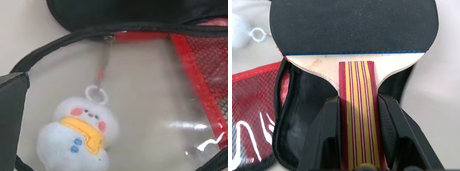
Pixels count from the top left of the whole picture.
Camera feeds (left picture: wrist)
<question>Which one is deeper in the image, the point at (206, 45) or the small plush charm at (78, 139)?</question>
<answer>the point at (206, 45)</answer>
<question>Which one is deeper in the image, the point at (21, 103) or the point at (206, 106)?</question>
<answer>the point at (206, 106)</answer>
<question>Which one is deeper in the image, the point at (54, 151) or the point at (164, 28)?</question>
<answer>the point at (164, 28)</answer>
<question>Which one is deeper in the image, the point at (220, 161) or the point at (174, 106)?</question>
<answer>the point at (174, 106)</answer>
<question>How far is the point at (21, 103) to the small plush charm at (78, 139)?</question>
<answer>118 mm</answer>
